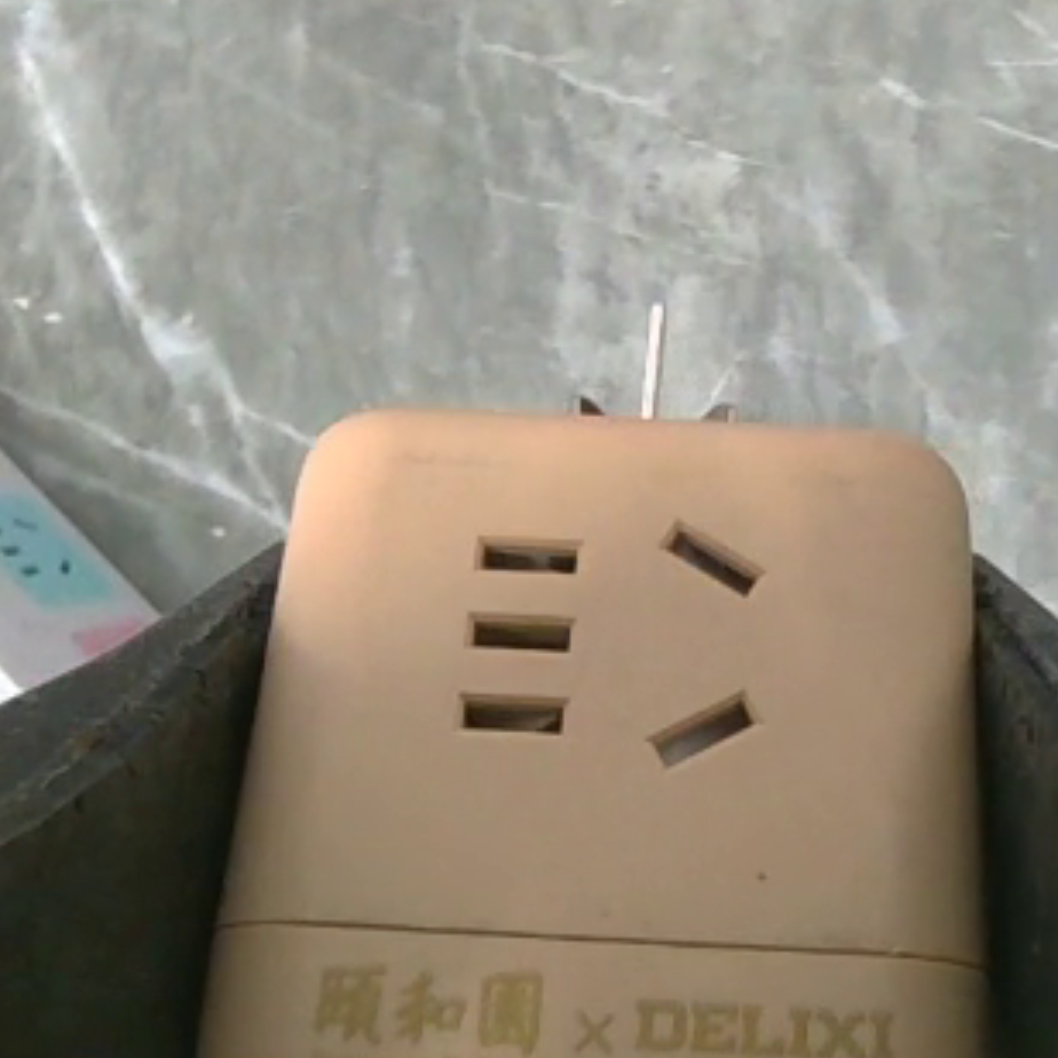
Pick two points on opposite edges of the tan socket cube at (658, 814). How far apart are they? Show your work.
Physical size ≈ 5.6 cm
Edges: (238, 814), (980, 814)
Apparent size = 980 - 238 = 742 px
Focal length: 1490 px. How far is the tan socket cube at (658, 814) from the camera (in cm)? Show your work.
Depth = focal length · physical size / apparent size = 1490 · 5.6 / 742 = 11.2 cm
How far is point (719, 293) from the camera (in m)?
0.341
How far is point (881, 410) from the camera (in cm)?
33.6
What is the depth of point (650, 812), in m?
0.111
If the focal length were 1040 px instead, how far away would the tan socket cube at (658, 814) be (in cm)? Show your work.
Depth = focal length · physical size / apparent size = 1040 · 5.6 / 742 = 7.8 cm
